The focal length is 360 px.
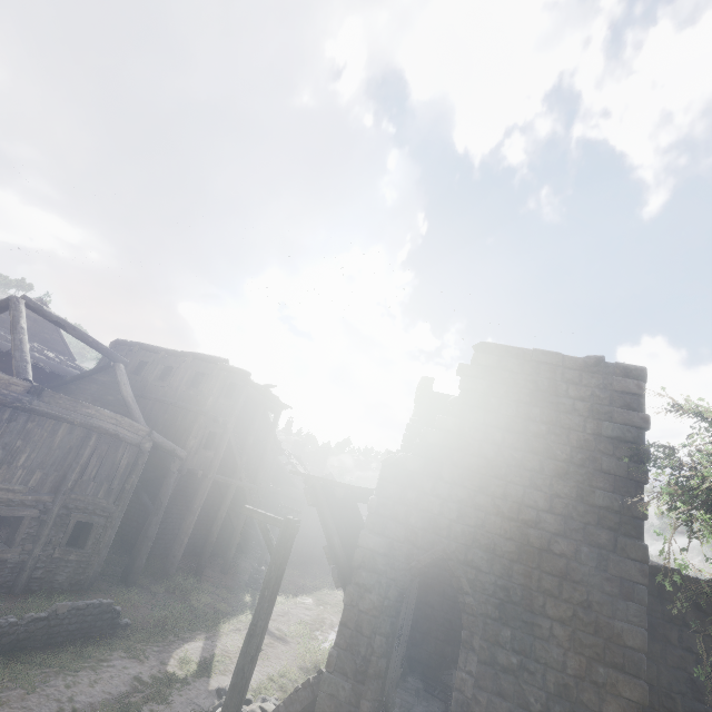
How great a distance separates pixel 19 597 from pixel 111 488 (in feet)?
12.2

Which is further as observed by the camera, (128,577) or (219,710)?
(128,577)

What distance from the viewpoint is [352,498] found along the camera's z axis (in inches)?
419

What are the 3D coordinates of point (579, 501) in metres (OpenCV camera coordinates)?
(5.19, 3.38, 8.28)

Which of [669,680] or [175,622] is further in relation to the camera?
[175,622]

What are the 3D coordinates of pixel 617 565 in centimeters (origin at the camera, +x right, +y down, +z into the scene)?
(560, 448, 761)

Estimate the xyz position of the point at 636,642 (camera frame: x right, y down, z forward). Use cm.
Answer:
(558, 569, 707)

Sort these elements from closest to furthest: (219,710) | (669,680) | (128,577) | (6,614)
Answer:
1. (219,710)
2. (669,680)
3. (6,614)
4. (128,577)

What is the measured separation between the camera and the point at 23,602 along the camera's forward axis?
10.3m

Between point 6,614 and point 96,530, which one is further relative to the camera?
point 96,530

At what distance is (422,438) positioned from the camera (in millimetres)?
9500

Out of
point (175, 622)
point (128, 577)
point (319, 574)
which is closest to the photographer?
point (175, 622)

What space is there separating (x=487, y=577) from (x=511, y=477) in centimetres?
230

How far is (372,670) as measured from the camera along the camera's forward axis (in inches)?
305

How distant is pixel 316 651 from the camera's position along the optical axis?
1373 centimetres

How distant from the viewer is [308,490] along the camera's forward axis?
378 inches

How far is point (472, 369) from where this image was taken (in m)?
10.0

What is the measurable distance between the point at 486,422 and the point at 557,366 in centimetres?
250

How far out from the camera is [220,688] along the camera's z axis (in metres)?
9.38

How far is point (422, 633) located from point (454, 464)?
7.52 meters

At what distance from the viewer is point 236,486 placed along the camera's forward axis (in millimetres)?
22750

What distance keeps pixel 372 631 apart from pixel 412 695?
438cm

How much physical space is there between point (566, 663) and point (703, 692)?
10.2 feet
